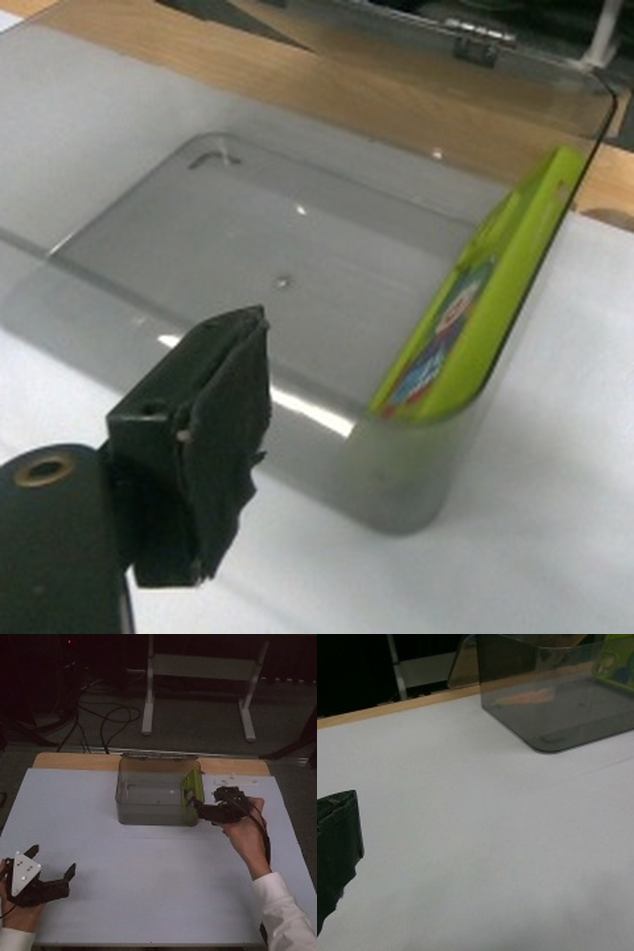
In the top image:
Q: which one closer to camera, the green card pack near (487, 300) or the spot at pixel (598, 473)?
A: the green card pack near (487, 300)
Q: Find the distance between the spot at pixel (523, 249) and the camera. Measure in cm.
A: around 18.6 centimeters
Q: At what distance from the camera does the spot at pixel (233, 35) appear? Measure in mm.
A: around 310 millimeters
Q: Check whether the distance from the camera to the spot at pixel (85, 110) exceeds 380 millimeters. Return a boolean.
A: false
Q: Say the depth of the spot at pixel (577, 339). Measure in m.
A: around 0.253 meters
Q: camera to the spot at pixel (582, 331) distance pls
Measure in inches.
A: around 10.1 inches
